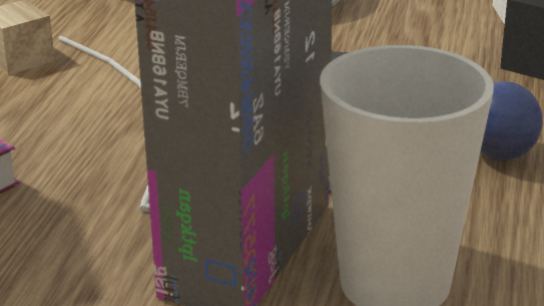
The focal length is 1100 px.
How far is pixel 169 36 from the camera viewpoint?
396mm

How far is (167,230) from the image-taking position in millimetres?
441

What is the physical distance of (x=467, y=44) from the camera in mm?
680

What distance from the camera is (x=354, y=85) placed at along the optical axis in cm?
44.8

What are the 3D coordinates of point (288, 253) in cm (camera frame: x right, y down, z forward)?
(0.7, 4.4, 48.1)

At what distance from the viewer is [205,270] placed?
0.44 meters

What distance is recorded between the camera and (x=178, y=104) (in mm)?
409

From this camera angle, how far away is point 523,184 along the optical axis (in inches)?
21.18

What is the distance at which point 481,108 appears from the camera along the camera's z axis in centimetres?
40.4

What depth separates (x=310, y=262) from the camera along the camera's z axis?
484 millimetres
